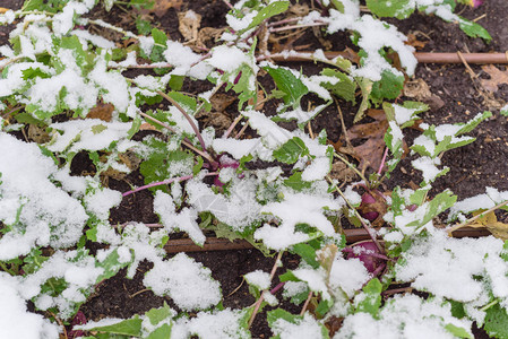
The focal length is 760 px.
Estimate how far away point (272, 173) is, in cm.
113.1
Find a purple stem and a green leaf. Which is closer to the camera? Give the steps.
Purple stem: pixel (164, 183), depth ≈ 117.6 cm
Green leaf: pixel (436, 207), depth ≈ 103.3 cm
Compare the depths: 103.3 < 117.6
Closer to the camera: green leaf
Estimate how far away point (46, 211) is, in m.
1.090
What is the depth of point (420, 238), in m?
1.095
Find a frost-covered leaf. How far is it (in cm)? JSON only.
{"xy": [287, 85], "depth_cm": 115.7}
